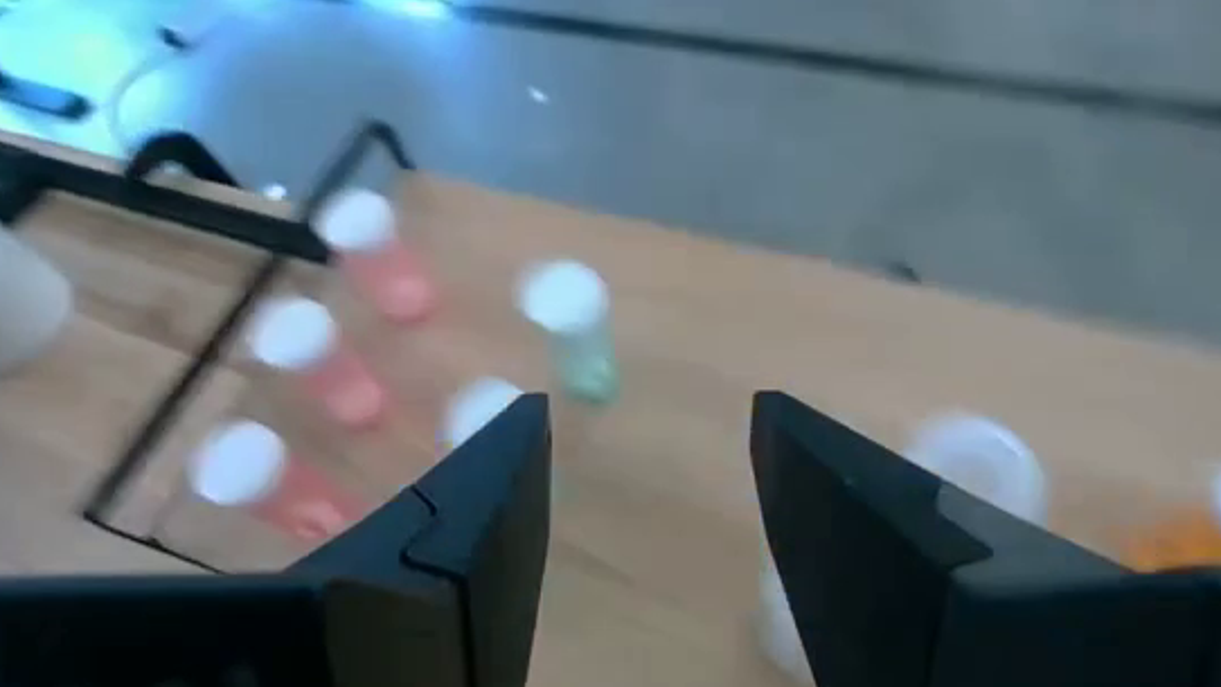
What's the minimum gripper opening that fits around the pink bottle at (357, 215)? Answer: ~0.9 in
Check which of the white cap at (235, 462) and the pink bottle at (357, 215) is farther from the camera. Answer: The pink bottle
